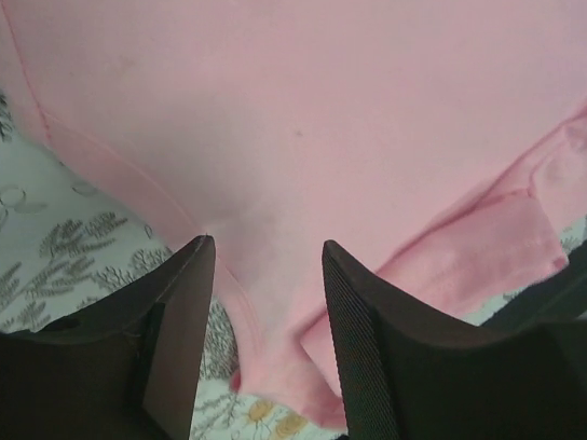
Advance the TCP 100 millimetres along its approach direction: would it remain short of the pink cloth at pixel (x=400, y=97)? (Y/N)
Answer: N
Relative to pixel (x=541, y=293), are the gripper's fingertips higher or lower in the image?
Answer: The gripper's fingertips are higher in the image.
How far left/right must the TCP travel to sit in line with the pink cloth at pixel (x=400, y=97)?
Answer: For the pink cloth at pixel (x=400, y=97): 0.062 metres right.
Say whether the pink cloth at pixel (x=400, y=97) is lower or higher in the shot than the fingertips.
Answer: In the shot, the pink cloth at pixel (x=400, y=97) appears higher than the fingertips.
